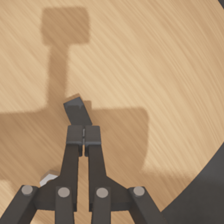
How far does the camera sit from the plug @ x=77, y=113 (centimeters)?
Approximately 13.0 centimeters.
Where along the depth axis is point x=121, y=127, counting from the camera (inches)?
Roughly 5.9 inches.
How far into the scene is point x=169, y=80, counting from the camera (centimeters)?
The camera is 16.2 centimeters from point x=169, y=80.
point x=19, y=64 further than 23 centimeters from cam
No
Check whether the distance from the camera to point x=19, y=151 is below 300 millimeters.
Yes
